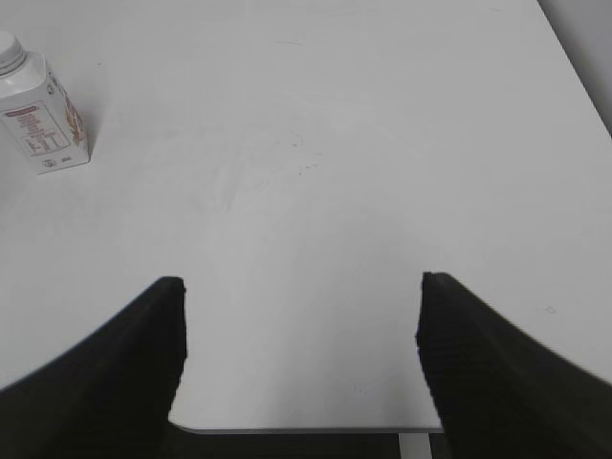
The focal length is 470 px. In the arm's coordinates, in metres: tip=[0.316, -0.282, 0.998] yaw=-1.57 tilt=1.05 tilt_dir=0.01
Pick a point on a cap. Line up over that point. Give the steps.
Cap: pixel (10, 53)
Going straight down, the gripper lands at: (307, 457)
Error right in the picture ≈ -0.225 m
Error up in the picture ≈ 0.270 m
Picture right, in the arm's axes = (cos(yaw), sin(yaw)) = (cos(-1.57), sin(-1.57)) = (0.001, -1.000)
Picture up, in the arm's axes = (-sin(yaw), cos(yaw)) = (1.000, 0.001)
Move = error right × picture right + error up × picture up = -0.225 × (0.001, -1.000) + 0.270 × (1.000, 0.001) = (0.270, 0.225) m
New position = tip + move = (0.316, -0.282) + (0.270, 0.225) = (0.586, -0.057) m
Length of the move = √(0.270² + 0.225²) = 0.351 m
Lined up before the move (within 0.02 m)? 0.351 ≥ 0.02, so no
